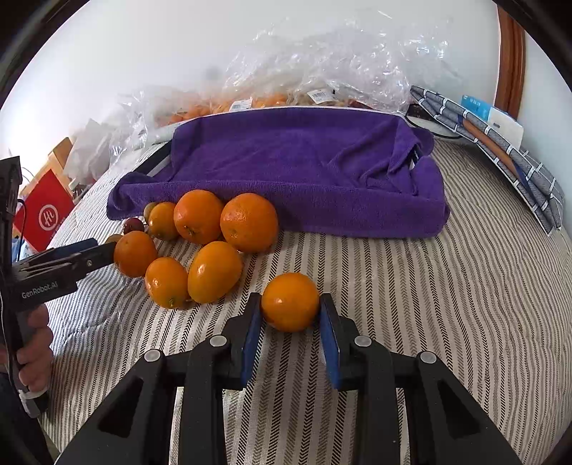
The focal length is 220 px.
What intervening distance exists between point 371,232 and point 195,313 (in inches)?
5.23

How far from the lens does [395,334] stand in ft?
0.359

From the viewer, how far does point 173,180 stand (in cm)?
24.1

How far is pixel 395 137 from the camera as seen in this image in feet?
0.740

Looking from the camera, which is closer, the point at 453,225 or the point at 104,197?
the point at 453,225

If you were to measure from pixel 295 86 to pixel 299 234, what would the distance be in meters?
0.350

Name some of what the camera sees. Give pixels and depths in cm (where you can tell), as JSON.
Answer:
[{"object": "red paper bag", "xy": [45, 211]}, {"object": "purple towel", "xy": [293, 168], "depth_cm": 21.9}, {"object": "box", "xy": [506, 127]}]

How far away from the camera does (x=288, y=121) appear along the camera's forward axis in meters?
0.289

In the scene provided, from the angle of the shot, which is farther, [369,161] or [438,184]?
[369,161]

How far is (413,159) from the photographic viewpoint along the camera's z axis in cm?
19.3

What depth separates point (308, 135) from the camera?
266mm

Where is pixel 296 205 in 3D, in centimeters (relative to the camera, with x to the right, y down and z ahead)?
(0.4, -2.6, 15.2)

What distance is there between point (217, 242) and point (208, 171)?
0.462ft

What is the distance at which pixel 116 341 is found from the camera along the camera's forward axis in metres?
0.115

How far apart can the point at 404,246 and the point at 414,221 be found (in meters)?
0.022

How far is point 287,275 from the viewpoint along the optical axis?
115 millimetres

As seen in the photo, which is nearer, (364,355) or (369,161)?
(364,355)

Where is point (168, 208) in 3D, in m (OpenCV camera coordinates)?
(-0.105, -0.030, 0.167)
